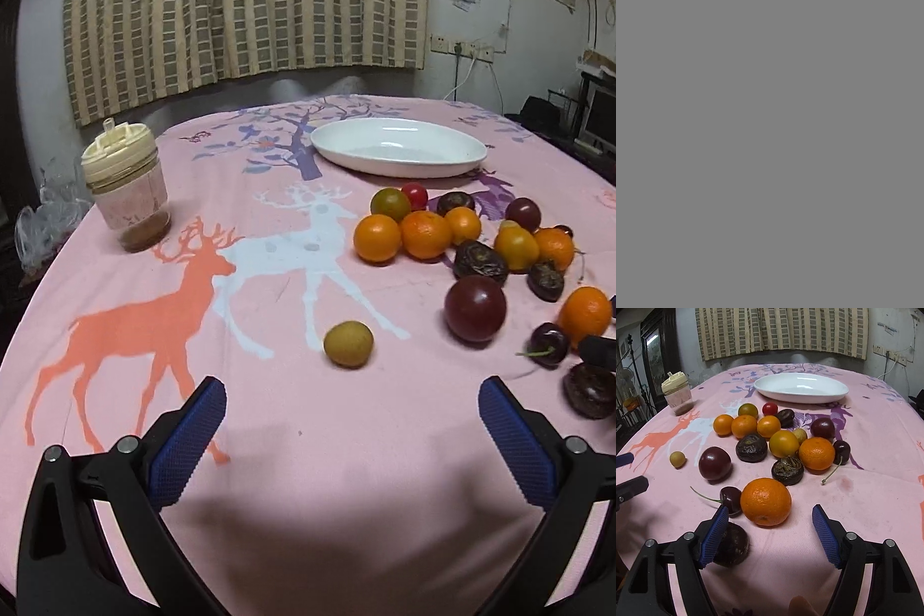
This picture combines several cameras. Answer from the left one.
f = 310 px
In the real world, how wide is the small yellow-green fruit located at (348, 343)? A rough figure will do.
1 inch
Range to the lidded cup located at (126, 188)? A rough figure will do.
8 inches
